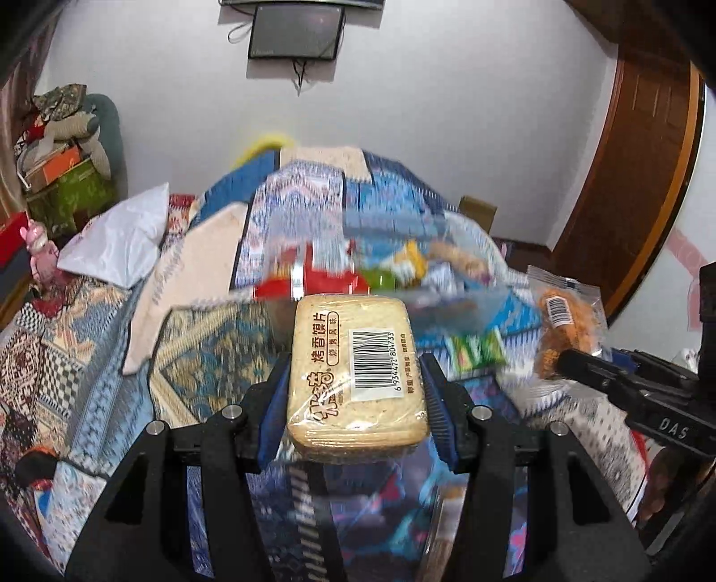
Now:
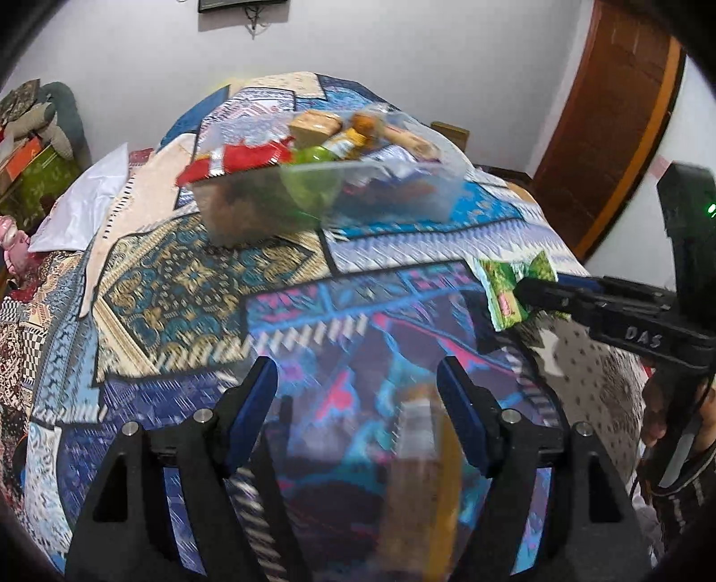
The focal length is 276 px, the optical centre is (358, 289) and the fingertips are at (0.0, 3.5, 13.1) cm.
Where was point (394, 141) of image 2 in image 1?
[446, 258]
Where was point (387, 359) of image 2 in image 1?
[430, 463]
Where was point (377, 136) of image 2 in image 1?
[432, 256]
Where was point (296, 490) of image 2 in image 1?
[354, 557]
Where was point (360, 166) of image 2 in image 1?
[419, 296]
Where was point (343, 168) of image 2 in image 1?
[407, 297]
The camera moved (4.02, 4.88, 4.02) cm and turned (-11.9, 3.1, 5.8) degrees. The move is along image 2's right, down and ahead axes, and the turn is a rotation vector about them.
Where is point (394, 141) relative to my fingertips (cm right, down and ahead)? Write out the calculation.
In image 1: (446, 258)
Lens distortion: too large to triangulate
Depth by eye ≈ 26.1 cm
Right of the camera ≈ 3.8 cm
Down from the camera ≈ -15.7 cm
Offset = (right, down, depth) - fingertips = (3.8, -15.7, 26.1) - (0.0, 3.5, 13.1) = (3.8, -19.2, 13.0) cm
Between the fingers? no
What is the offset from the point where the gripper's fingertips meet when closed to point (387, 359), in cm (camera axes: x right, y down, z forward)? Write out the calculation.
In image 1: (430, 463)
Lens distortion: too large to triangulate
Depth by eye ≈ 17.7 cm
Right of the camera ≈ 1.9 cm
Down from the camera ≈ 4.7 cm
Offset = (right, down, depth) - fingertips = (1.9, 4.7, 17.7) - (0.0, 3.5, 13.1) = (1.9, 1.2, 4.6) cm
Between the fingers? no
